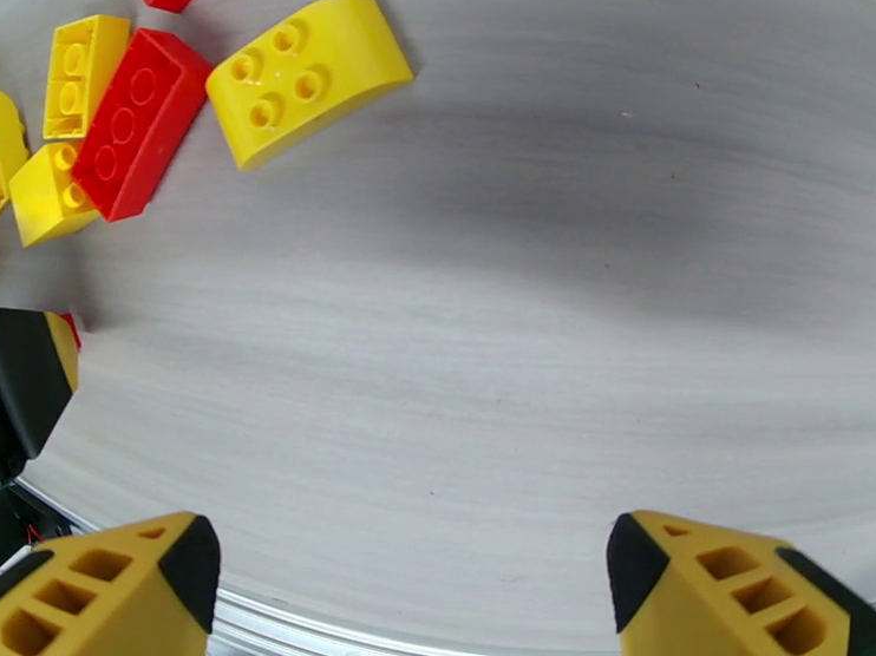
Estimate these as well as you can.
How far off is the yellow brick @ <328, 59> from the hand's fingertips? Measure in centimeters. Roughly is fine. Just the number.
12
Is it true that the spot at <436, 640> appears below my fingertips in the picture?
yes
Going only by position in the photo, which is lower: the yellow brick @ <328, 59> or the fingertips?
the fingertips
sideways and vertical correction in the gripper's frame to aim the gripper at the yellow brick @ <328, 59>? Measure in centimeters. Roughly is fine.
left: 3; up: 9
